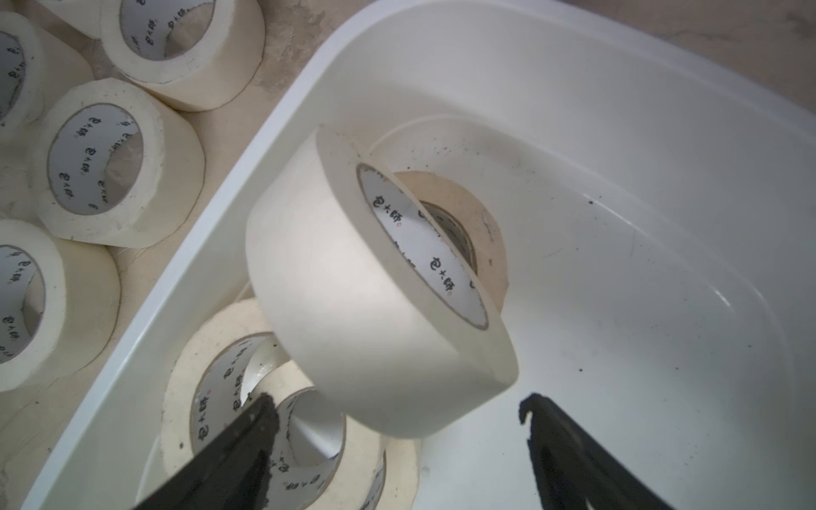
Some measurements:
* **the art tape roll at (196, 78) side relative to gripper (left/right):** left
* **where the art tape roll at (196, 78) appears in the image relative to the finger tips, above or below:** above
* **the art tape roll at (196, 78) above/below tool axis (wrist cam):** up: 10.1 centimeters
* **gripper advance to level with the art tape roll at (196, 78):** 18.9 centimeters
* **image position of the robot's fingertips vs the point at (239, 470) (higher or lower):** higher
